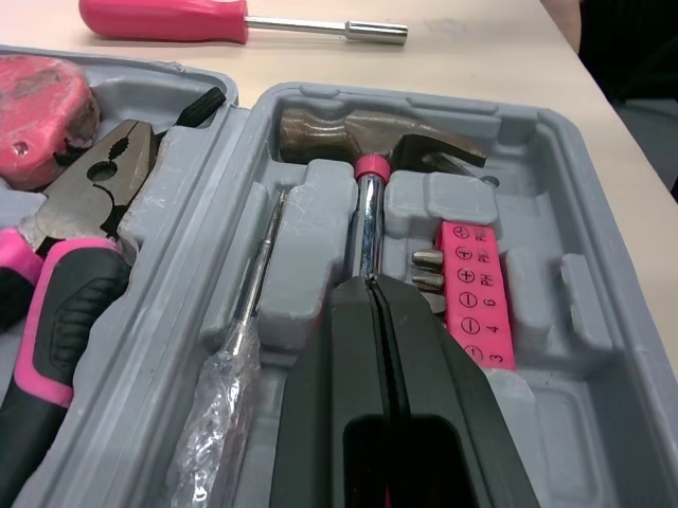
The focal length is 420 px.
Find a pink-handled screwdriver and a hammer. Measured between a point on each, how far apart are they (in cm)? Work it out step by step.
Pink-handled screwdriver: pixel (159, 20), depth ≈ 20.9 cm
Hammer: pixel (379, 143), depth ≈ 14.1 cm
Gap across the image ≈ 13.3 cm
Depth gap = 20.9 − 14.1 = 6.8 cm
Distance = √(gap across the image² + depth gap²) = √(13.3² + 6.8²) = 14.9 cm
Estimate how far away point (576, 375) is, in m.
0.107
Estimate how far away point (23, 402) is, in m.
0.087
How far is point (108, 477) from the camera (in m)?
0.073
